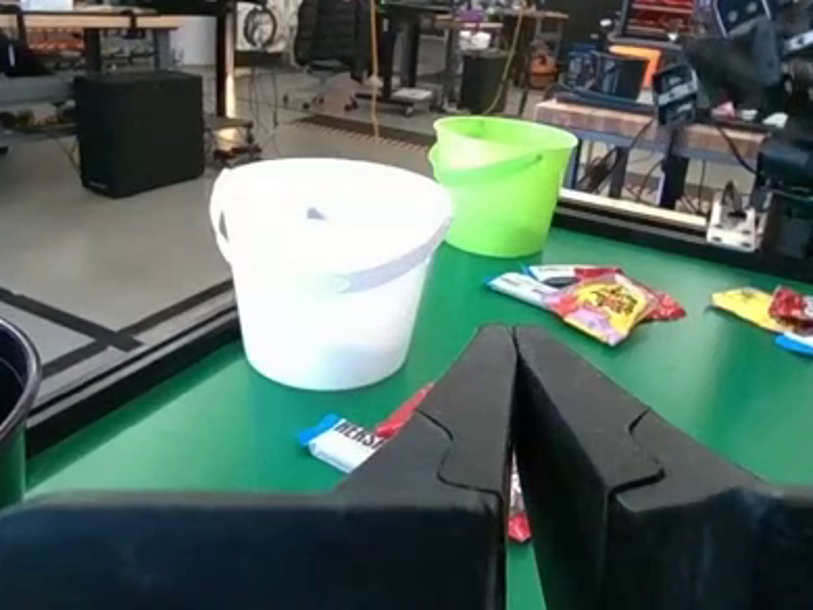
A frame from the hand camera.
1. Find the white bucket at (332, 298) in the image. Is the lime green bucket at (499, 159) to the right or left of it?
Right.
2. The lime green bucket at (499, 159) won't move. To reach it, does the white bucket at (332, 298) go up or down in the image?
Up.
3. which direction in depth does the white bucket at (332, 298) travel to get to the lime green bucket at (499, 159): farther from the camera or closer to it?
Farther.
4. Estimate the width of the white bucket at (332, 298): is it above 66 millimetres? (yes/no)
Yes.
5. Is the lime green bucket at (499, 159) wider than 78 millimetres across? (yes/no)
Yes.
